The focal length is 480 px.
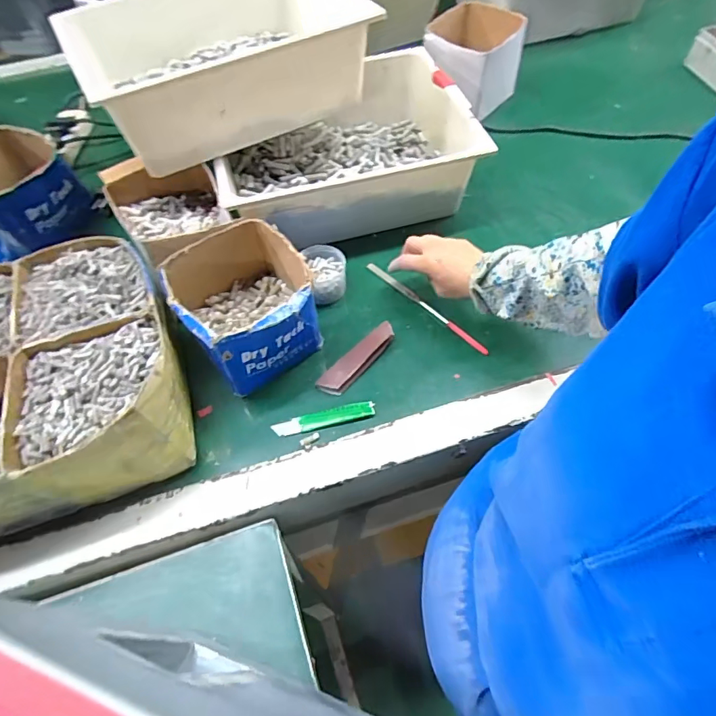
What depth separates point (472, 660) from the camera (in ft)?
1.138

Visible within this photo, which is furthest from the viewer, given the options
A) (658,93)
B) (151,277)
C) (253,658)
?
(658,93)

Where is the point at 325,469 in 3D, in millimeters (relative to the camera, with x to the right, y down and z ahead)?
(-34, 118, 508)

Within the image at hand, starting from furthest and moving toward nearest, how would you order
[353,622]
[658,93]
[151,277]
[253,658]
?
[353,622], [658,93], [151,277], [253,658]

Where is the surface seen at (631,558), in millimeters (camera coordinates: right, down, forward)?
(104, 76, 181)

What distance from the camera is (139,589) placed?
1.549ft

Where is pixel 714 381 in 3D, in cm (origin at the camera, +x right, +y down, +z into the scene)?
(12.8, 0.8, 17.2)

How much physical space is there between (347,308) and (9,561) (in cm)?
45.8

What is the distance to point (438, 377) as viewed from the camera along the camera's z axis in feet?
1.895

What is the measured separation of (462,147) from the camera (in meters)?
0.636

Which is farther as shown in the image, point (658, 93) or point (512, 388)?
point (658, 93)

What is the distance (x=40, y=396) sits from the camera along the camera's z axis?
1.513ft

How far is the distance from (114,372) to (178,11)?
59.5 centimetres

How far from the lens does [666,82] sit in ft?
2.857

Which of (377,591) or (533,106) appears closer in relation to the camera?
(533,106)

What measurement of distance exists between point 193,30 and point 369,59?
0.280 metres

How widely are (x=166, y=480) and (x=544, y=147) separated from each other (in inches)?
30.20

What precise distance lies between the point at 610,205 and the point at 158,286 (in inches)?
24.98

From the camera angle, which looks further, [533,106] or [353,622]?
[353,622]

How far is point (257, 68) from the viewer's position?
55.2 centimetres

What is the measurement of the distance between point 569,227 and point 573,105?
31.3 cm

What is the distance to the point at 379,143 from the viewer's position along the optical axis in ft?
2.484

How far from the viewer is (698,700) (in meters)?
0.153
